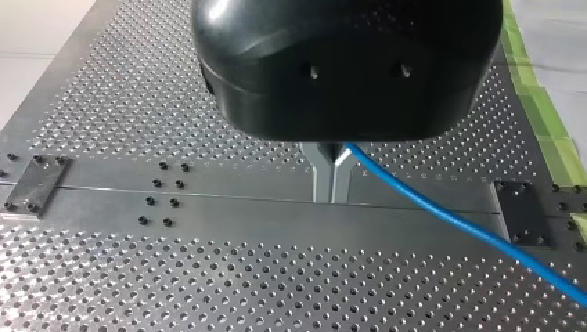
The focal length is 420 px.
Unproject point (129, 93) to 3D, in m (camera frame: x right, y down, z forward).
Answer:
(-0.270, -0.138, 0.676)

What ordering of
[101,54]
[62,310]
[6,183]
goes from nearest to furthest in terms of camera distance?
[62,310] < [6,183] < [101,54]

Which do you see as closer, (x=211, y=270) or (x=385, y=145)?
(x=211, y=270)

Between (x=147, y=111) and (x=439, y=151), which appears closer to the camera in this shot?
(x=439, y=151)

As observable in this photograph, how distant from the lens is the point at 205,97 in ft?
2.204

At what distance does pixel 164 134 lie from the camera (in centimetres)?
61.7

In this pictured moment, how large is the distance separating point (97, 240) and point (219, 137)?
21.4cm

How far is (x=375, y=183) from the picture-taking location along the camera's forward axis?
565 mm

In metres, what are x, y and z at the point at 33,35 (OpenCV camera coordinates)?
(-1.117, -0.609, 1.778)

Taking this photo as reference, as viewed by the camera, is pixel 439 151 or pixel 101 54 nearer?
pixel 439 151

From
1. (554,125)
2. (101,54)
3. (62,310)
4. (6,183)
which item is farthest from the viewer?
(101,54)

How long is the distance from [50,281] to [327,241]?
315 millimetres

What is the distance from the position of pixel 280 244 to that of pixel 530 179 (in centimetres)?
35.3

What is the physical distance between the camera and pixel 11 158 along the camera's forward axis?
1.909 ft

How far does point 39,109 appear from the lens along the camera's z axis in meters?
0.648

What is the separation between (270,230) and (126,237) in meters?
0.173

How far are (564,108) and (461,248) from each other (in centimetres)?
34.0

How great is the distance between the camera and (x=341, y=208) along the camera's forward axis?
53.7 cm

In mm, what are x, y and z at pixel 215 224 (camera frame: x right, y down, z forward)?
(-103, 56, 519)

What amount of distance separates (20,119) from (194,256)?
1.233ft

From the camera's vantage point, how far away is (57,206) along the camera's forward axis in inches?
21.00

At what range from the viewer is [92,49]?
752 millimetres

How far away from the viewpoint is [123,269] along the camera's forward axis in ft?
1.573
